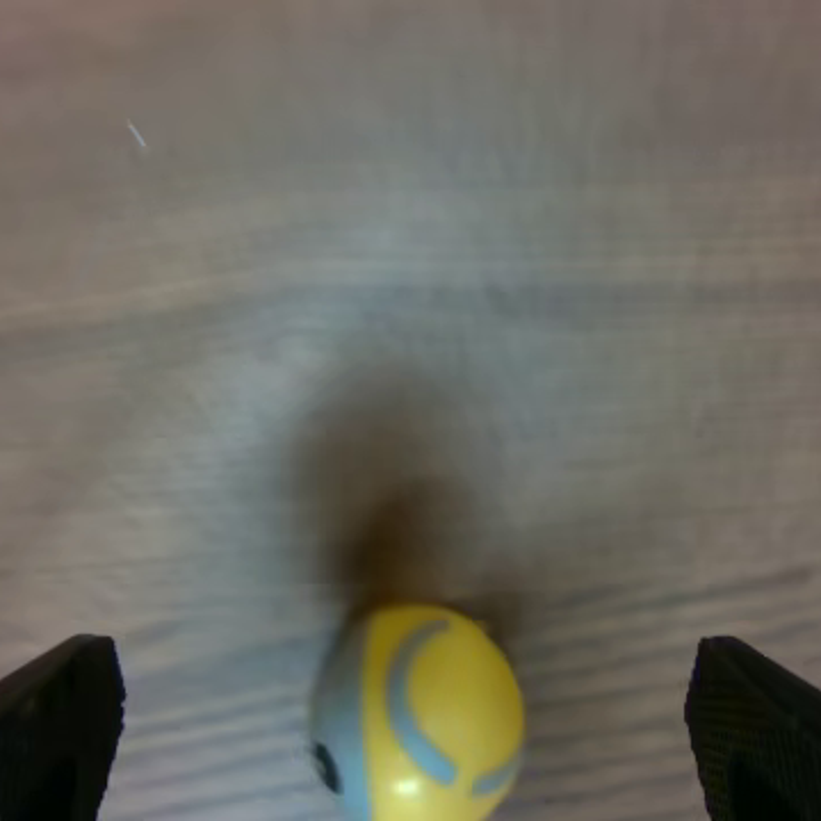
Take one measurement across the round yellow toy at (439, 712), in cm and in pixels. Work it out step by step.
Physical size ≈ 5.2 cm
Endpoints: (313, 712), (523, 712)
Apparent size = 523 - 313 = 210 px
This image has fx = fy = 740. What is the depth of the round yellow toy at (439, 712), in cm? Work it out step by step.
Depth = focal length × physical size / apparent size = 740 × 5.2 / 210 = 18.3 cm
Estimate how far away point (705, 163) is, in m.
0.225
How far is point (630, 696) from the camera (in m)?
0.227
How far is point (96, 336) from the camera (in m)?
0.228
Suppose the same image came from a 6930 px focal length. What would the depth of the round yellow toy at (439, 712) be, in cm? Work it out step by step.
Depth = focal length × physical size / apparent size = 6930 × 5.2 / 210 = 171.6 cm
